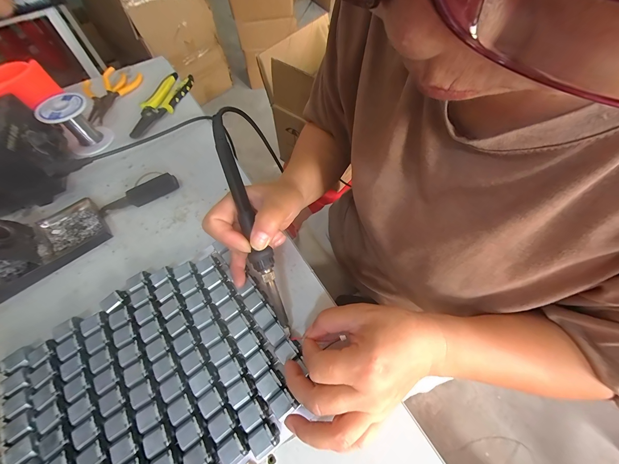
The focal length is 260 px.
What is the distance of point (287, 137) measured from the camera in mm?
728

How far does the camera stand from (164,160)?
15.25 inches

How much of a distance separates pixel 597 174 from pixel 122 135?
1.814ft

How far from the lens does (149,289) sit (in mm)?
278

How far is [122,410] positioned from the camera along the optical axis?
0.225 m

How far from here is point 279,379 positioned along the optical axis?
23.3 centimetres

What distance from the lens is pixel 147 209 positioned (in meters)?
0.350

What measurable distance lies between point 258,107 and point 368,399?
63.63 inches

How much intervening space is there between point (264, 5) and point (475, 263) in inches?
64.00

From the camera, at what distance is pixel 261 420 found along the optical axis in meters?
0.219

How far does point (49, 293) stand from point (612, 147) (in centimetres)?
49.6

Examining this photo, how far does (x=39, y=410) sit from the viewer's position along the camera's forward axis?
228mm

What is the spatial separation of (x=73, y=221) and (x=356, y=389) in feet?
1.264

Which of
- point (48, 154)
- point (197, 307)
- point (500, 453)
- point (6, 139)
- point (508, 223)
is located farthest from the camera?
point (500, 453)

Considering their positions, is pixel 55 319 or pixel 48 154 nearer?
pixel 55 319

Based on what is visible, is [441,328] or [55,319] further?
[55,319]

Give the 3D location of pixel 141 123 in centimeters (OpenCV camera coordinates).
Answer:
(-27.0, -17.4, 42.0)

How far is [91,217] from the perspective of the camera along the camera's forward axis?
33.4 centimetres

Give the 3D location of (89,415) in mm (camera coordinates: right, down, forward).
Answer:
(-189, 158, 225)

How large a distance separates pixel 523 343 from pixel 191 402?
0.291 meters

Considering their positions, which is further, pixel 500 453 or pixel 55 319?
pixel 500 453

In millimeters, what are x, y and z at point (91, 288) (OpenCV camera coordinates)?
(-249, 65, 298)

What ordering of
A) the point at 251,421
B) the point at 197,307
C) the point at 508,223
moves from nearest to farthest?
the point at 508,223
the point at 251,421
the point at 197,307
